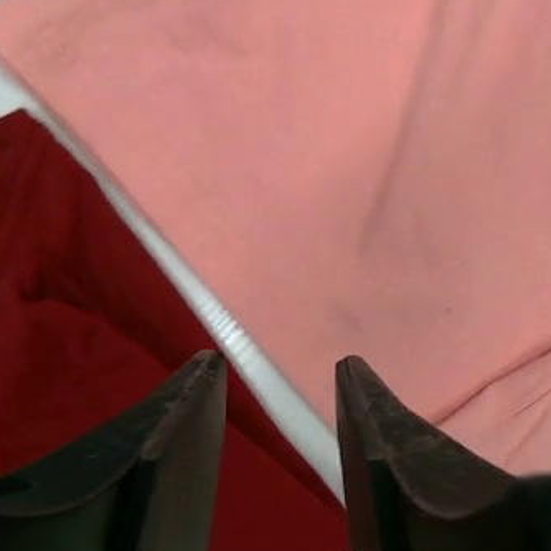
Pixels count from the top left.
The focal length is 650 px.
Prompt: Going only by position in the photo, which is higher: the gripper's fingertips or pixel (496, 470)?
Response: the gripper's fingertips

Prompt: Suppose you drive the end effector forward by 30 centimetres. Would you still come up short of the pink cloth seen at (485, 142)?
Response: no

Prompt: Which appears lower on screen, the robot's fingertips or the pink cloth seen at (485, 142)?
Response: the robot's fingertips

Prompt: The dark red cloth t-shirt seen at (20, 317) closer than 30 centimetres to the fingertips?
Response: yes

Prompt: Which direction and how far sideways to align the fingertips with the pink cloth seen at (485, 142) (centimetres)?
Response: 8.6 centimetres right

